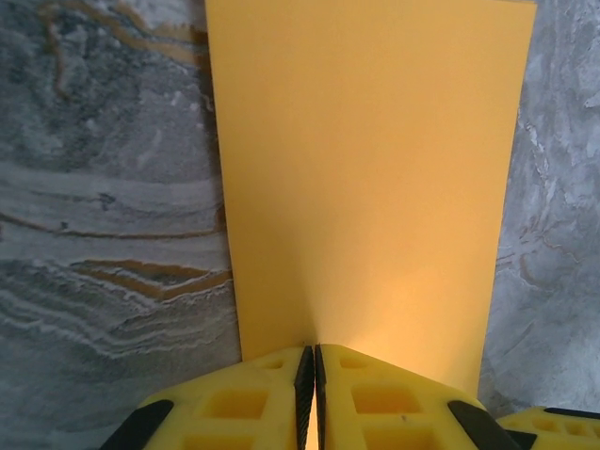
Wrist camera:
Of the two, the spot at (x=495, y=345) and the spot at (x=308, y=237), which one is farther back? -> The spot at (x=495, y=345)
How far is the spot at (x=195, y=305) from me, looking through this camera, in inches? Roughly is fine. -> 3 inches
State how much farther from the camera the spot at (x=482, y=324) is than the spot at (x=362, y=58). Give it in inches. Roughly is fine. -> 3 inches
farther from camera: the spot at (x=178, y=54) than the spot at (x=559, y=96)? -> No
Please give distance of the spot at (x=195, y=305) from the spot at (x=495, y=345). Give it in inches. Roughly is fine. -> 5 inches
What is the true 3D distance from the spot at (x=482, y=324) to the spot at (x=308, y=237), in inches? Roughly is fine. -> 4 inches
